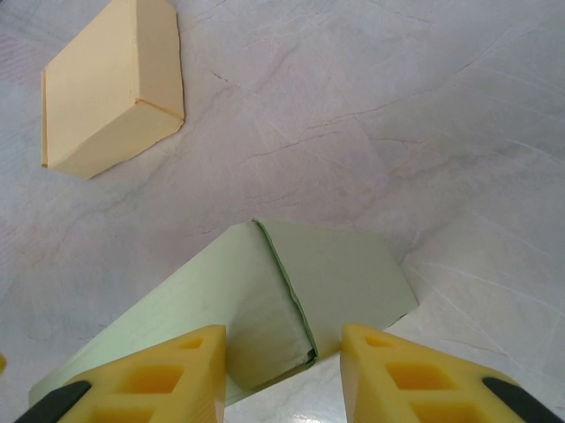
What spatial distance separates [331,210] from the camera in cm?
19.3

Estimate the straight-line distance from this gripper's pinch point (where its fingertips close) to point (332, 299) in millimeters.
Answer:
18

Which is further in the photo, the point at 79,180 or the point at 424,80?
the point at 79,180

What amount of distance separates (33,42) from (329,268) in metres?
0.55

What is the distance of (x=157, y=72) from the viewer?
253mm

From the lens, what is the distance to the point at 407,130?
0.17 meters

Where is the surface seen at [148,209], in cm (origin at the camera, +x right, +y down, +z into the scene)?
(-10.7, -0.3, 28.7)

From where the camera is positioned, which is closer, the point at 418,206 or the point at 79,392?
the point at 79,392

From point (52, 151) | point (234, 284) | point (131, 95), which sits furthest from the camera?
point (52, 151)

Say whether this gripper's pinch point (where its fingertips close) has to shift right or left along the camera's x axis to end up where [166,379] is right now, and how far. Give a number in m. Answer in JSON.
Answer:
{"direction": "left", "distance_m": 0.025}

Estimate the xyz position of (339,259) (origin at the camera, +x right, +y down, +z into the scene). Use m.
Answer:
(0.021, 0.016, 0.118)

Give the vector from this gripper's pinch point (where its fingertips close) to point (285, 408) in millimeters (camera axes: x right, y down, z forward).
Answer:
(3, 77, 105)

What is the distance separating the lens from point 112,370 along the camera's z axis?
67 mm

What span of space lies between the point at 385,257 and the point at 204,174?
14.8 centimetres

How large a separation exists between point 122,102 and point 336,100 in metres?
0.15

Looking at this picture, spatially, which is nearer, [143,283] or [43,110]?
[143,283]

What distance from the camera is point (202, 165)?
255 millimetres

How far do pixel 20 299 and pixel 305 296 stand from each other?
463mm

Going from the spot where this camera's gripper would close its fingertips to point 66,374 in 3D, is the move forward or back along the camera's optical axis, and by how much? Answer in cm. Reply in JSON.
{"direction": "forward", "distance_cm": 4.4}

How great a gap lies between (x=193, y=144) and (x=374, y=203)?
14.9 centimetres

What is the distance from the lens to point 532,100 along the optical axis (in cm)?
14.5

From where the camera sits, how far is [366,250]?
0.473 feet

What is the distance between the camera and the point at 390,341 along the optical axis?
78mm

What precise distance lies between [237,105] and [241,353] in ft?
0.62

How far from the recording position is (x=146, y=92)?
240 millimetres

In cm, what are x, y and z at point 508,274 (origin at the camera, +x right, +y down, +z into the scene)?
(9.7, 2.6, 14.4)

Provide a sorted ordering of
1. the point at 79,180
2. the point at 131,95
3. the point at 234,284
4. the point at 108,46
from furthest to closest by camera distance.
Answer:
the point at 79,180 → the point at 108,46 → the point at 131,95 → the point at 234,284
